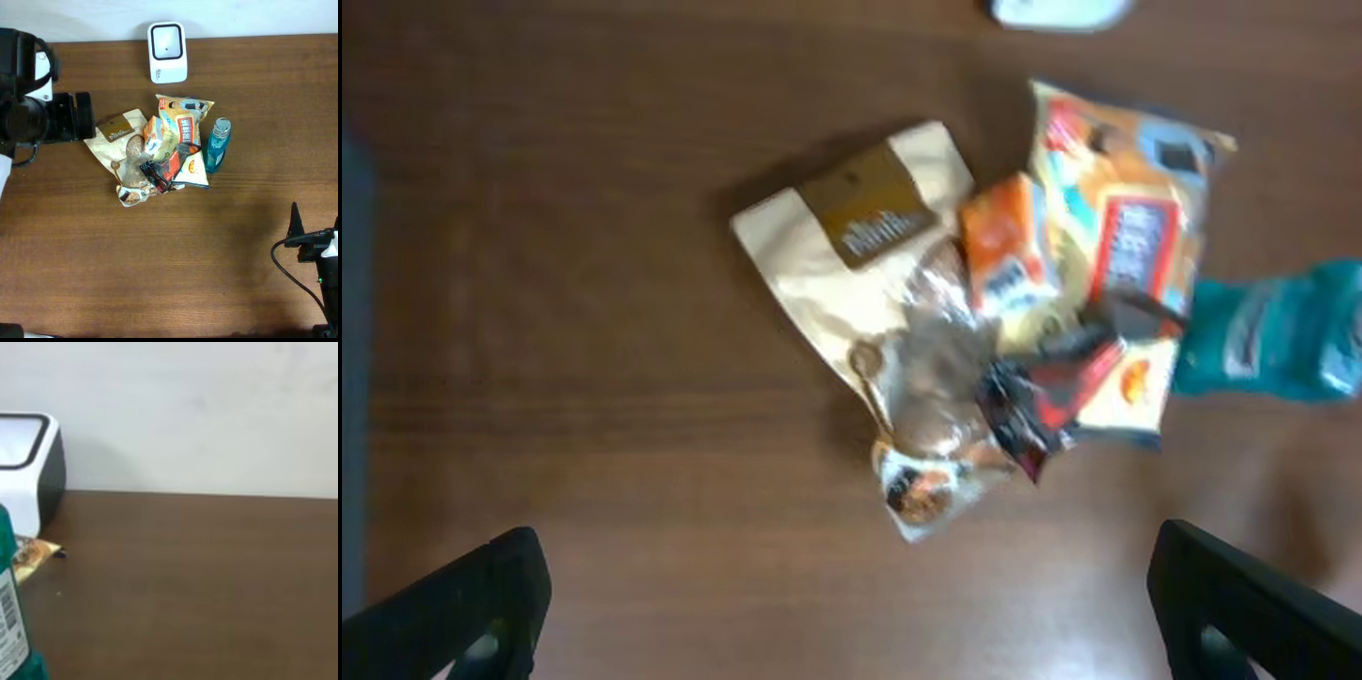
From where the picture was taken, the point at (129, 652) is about 39.5 cm away.
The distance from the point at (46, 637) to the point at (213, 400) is 30.3 cm.
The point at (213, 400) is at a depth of 59.9 cm.
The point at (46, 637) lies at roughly 41.9 cm from the camera.
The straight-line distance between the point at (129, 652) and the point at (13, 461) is 24.1 cm.
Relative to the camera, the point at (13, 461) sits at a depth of 55.7 cm.
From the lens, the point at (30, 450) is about 56.6 cm away.
